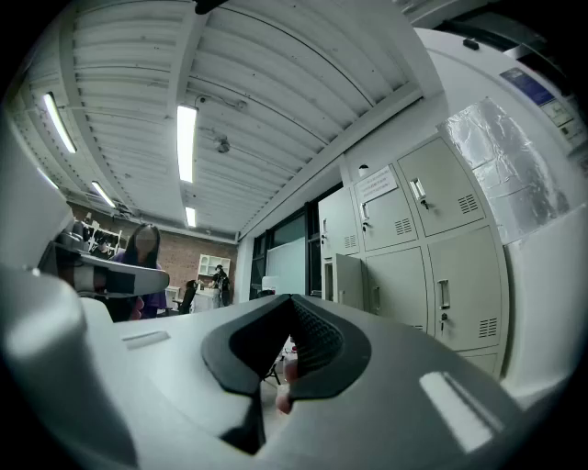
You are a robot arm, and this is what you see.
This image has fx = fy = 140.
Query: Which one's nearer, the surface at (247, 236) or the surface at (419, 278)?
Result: The surface at (419, 278).
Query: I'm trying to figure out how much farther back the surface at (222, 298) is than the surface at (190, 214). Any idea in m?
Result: Approximately 0.54 meters.
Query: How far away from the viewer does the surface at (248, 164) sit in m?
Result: Approximately 2.00 meters.
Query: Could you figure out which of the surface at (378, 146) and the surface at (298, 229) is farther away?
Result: The surface at (298, 229).
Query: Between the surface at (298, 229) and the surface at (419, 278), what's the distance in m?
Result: Approximately 2.36 meters.
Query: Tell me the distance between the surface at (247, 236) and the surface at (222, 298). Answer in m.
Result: Approximately 2.02 meters.
